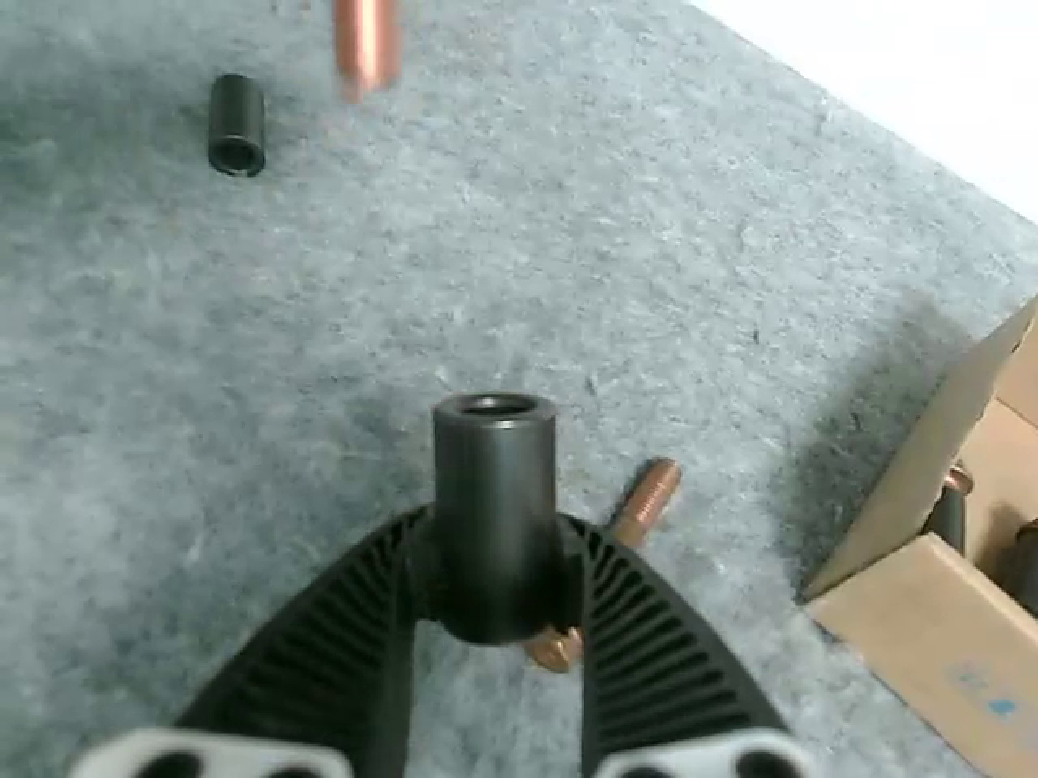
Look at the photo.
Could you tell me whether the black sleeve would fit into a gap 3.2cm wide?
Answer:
Yes
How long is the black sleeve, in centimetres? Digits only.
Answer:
4
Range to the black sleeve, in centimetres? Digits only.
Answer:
11
